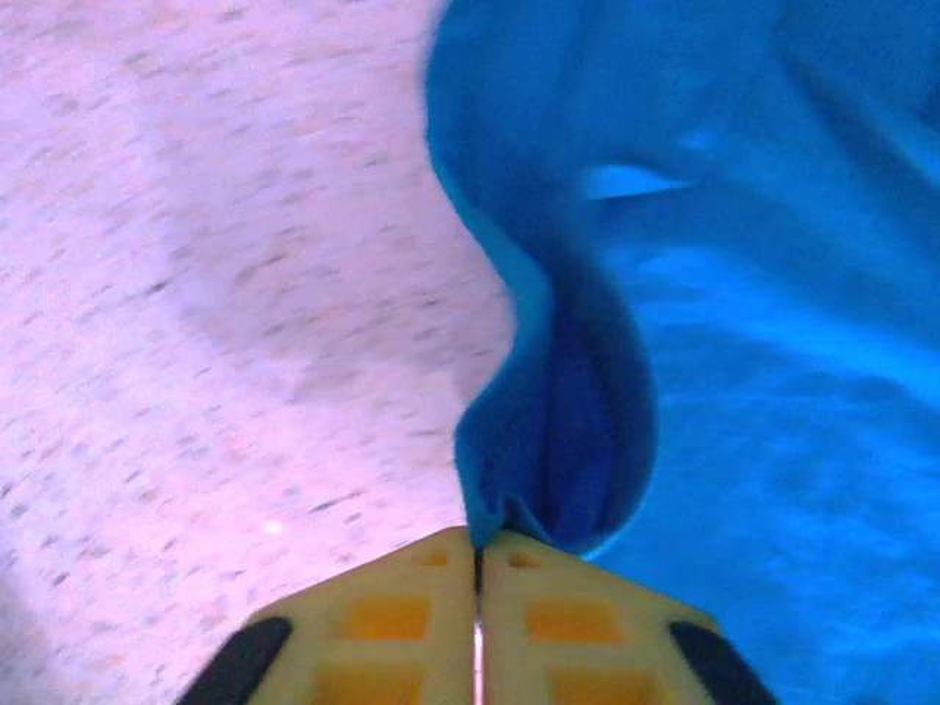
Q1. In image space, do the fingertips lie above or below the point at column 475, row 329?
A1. below

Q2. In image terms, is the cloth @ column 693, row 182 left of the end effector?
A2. no

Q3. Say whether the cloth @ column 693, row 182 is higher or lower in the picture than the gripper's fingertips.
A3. higher

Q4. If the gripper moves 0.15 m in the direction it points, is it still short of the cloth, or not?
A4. no

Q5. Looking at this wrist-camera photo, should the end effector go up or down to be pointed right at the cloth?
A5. up

